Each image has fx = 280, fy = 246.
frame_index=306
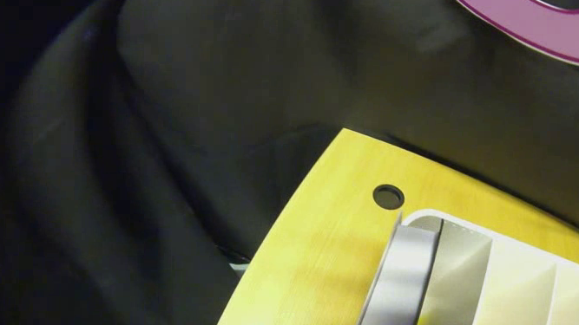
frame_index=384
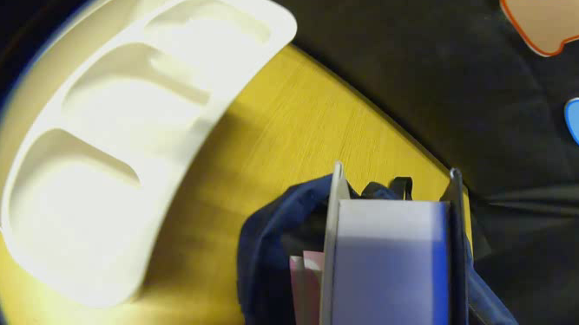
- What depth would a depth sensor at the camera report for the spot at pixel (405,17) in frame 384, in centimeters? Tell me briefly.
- 33.9cm from the camera.
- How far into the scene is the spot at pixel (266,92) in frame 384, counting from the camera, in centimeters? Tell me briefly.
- Looks like 42.3cm.
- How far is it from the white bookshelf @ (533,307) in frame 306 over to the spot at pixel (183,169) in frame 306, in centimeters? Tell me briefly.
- Close to 58.2cm.
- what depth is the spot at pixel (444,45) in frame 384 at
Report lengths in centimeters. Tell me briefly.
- Somewhere near 34.8cm.
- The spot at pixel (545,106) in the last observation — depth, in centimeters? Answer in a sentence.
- The camera is 31.7cm from the spot at pixel (545,106) in the last observation.
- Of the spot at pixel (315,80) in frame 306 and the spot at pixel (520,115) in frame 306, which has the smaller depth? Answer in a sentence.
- Pretty sure it's the spot at pixel (520,115) in frame 306.
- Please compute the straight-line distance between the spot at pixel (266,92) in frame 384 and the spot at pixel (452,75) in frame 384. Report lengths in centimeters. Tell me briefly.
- Around 29.5cm, point to point.
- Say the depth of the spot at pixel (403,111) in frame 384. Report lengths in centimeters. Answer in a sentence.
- The spot at pixel (403,111) in frame 384 sits about 52.5cm away.
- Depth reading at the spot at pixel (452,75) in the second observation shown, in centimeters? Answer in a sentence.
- Its depth is about 38.8cm.
